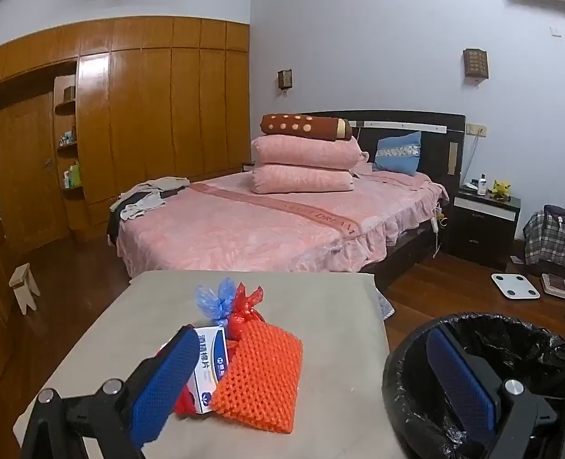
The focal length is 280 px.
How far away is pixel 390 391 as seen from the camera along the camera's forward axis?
0.936ft

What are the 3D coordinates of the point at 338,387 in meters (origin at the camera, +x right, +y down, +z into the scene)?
(0.072, 0.212, 0.326)

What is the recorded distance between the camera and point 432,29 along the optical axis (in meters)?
1.628

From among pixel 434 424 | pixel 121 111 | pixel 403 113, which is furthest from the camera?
pixel 121 111

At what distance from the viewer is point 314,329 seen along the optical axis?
449 mm

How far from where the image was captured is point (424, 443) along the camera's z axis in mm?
198

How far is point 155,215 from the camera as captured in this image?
1389mm

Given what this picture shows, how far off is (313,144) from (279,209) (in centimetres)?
47.9

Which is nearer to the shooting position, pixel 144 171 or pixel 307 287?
pixel 307 287

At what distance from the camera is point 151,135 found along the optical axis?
2.895 m

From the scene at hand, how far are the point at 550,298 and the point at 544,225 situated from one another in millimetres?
485

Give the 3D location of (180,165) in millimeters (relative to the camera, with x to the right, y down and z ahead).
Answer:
(-1284, -814, 3258)

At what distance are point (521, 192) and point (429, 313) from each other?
129.7cm

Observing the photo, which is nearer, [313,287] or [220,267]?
[313,287]

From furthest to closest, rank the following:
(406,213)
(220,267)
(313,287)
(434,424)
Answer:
(406,213) → (220,267) → (313,287) → (434,424)

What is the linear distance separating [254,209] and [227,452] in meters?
1.157

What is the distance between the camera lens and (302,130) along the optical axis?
59.79 inches

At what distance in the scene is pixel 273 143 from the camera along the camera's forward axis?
5.044ft

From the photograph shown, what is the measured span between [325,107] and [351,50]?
0.691 meters

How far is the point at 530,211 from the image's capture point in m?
1.442

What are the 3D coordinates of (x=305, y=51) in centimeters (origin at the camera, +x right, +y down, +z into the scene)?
(20.0, -206.5, 271.6)

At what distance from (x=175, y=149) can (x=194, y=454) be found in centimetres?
340.3

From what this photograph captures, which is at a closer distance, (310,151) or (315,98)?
(310,151)
